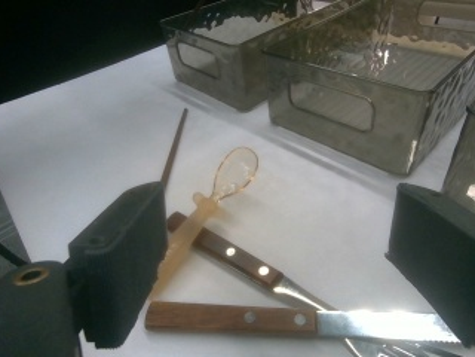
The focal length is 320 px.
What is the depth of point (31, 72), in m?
1.114
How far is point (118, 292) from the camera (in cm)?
6.7
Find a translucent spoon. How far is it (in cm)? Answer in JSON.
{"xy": [239, 164], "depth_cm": 29.9}
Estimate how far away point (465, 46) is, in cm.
39.7
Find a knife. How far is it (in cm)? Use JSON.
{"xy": [171, 316], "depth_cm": 18.4}
